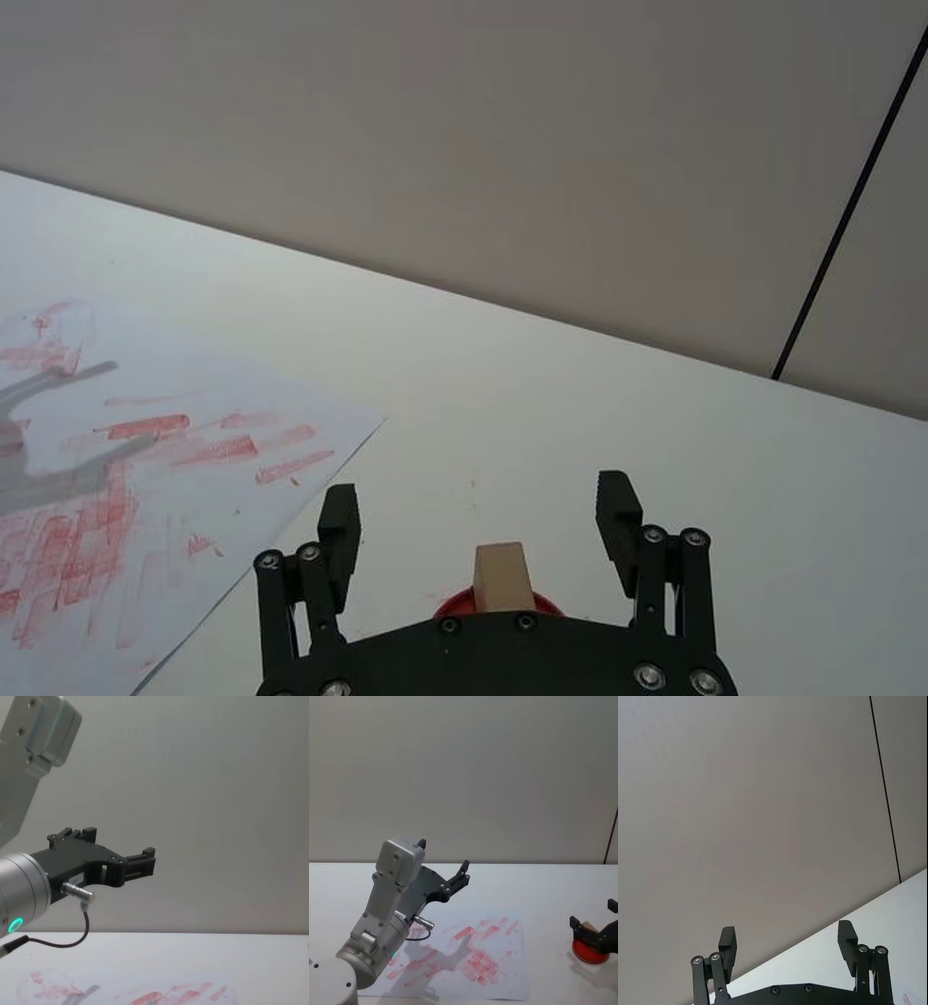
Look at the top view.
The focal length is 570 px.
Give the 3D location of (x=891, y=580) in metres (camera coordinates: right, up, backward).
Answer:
(0.202, -0.110, -0.267)

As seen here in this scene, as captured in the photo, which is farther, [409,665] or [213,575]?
[213,575]

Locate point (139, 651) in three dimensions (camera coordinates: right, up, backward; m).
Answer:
(-0.129, -0.119, -0.222)

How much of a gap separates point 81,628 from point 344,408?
16.1 centimetres

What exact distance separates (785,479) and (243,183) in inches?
18.72

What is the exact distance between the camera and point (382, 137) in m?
0.431

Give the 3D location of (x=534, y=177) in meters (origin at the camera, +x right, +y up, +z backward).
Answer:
(0.048, 0.121, -0.402)

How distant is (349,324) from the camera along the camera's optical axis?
415 mm

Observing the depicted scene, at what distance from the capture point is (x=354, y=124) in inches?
17.13

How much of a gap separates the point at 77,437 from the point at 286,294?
0.575 feet

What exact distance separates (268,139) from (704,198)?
345 mm

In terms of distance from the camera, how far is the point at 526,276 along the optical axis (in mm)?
442

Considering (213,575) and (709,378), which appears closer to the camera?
(213,575)

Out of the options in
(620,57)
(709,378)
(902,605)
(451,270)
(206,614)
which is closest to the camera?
(206,614)

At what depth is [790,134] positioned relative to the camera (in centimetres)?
33.2

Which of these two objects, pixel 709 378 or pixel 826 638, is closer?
pixel 826 638

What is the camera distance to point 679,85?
0.342 m

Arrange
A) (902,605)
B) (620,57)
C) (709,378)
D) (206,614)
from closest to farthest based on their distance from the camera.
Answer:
(206,614) < (902,605) < (620,57) < (709,378)

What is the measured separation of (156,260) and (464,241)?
10.34 inches

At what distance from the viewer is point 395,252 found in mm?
477

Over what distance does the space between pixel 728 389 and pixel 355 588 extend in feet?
0.873

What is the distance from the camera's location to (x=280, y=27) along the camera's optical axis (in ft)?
1.378

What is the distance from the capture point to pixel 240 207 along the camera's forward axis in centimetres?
51.9
